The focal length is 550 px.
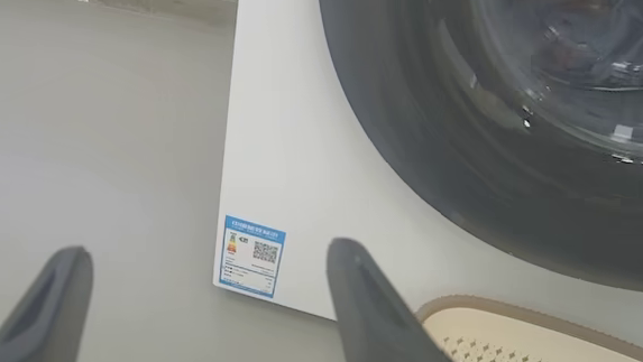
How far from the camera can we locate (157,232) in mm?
723

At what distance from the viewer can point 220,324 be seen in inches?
24.56

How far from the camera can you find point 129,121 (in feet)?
3.009

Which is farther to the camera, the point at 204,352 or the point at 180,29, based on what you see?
the point at 180,29

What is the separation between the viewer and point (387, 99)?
1.404 feet

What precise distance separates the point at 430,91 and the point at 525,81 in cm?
9.2

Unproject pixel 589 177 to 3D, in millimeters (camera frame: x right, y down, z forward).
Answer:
(201, -2, 453)

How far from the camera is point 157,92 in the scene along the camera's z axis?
1.013m

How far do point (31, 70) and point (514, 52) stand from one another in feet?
2.969

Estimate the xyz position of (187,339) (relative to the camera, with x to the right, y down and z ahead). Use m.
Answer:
(-0.150, 0.180, 0.599)

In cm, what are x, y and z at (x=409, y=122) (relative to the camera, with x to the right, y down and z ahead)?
(6.5, -4.4, 43.6)

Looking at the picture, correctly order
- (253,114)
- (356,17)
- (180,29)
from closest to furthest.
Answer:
(356,17), (253,114), (180,29)

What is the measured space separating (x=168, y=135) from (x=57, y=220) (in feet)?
0.870

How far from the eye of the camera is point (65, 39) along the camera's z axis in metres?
1.128

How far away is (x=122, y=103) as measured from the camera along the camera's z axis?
96.1 centimetres

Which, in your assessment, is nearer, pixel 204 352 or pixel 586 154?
pixel 586 154

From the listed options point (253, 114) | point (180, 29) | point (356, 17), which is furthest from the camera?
point (180, 29)

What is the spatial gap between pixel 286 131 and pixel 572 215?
238mm

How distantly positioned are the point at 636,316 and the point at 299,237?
1.053 ft

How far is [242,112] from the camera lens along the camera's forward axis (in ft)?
1.616

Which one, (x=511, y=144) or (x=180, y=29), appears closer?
(x=511, y=144)

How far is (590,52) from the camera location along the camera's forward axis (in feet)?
1.720

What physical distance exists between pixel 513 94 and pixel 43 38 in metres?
1.021
